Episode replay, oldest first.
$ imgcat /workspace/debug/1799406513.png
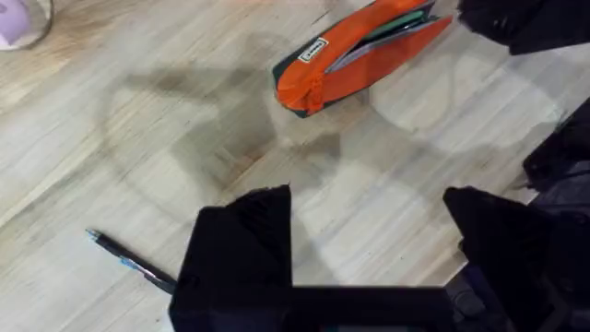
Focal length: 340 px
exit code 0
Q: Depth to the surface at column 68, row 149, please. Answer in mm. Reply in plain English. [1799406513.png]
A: Estimated at 396 millimetres.
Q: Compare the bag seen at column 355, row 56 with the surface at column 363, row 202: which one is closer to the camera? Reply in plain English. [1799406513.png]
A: It looks like the bag seen at column 355, row 56 is nearer.
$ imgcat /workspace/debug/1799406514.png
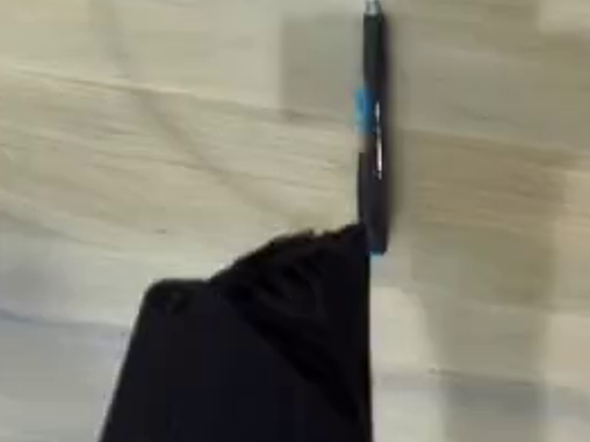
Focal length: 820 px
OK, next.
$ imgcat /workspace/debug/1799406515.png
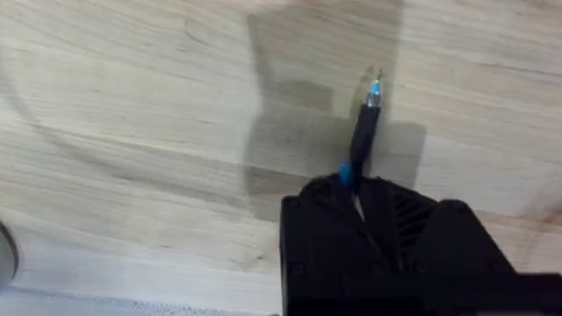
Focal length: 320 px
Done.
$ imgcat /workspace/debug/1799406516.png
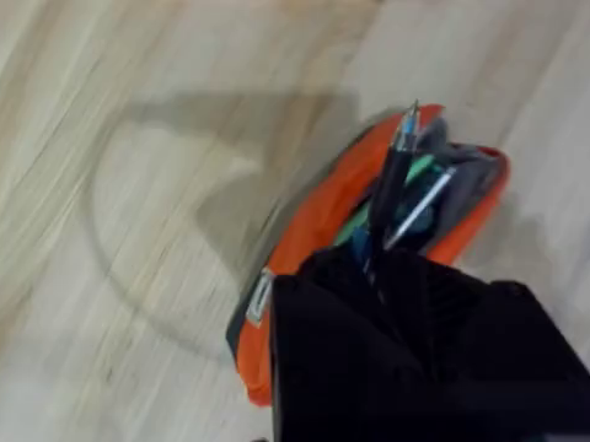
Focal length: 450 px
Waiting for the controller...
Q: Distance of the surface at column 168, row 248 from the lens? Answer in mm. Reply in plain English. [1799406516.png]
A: About 343 millimetres.
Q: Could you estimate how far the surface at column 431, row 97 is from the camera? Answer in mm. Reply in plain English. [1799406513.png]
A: I'd estimate 498 millimetres.
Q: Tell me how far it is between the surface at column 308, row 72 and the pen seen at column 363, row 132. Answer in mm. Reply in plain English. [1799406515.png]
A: approx 46 millimetres
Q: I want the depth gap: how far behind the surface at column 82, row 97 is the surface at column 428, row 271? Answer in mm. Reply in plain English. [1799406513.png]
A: By about 146 millimetres.
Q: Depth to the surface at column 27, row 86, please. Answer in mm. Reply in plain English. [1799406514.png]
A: Close to 440 millimetres.
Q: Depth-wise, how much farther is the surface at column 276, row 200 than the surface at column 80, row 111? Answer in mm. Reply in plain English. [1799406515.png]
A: The gap is 36 millimetres.
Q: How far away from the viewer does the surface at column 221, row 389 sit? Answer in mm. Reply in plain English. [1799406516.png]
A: Depth: 354 millimetres.
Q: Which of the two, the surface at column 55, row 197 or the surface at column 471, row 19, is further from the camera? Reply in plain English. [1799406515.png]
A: Farther: the surface at column 55, row 197
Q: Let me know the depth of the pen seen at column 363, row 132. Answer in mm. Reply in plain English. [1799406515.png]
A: It's roughly 181 millimetres from the lens.
